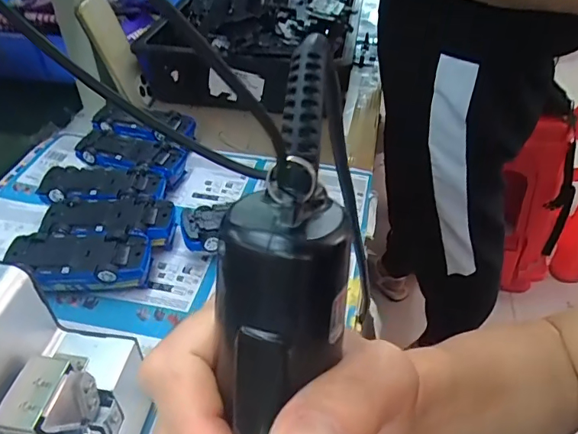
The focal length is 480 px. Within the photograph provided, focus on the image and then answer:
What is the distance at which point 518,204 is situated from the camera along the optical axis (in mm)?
1209

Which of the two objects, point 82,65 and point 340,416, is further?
point 82,65

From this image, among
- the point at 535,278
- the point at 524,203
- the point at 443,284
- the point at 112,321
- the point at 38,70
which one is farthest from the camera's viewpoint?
the point at 535,278

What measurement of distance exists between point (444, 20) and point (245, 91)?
32.7 cm

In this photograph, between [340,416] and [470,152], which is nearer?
[340,416]

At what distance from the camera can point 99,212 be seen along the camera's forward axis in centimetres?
50.1

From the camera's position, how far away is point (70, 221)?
0.489 metres

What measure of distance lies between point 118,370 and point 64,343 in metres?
0.045

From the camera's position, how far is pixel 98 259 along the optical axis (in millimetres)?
452

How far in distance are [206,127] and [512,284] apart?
1028 mm

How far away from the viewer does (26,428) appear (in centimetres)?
26.7

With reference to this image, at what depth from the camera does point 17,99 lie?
829 millimetres

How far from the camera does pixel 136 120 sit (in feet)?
2.121

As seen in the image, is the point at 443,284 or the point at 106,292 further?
the point at 443,284

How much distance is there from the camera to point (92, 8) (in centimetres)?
63.4

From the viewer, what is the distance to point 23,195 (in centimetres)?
58.8

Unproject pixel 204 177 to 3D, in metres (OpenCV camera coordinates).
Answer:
(-0.108, -0.050, 0.612)

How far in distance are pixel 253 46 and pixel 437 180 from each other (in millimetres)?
342

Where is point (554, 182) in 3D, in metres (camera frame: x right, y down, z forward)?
(0.639, -0.082, 1.159)

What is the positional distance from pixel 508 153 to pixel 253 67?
1.323 ft

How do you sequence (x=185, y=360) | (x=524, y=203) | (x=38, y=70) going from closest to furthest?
(x=185, y=360)
(x=38, y=70)
(x=524, y=203)

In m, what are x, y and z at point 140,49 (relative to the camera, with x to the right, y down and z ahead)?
(-0.224, -0.253, 0.729)

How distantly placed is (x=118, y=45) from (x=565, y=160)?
100.3 cm
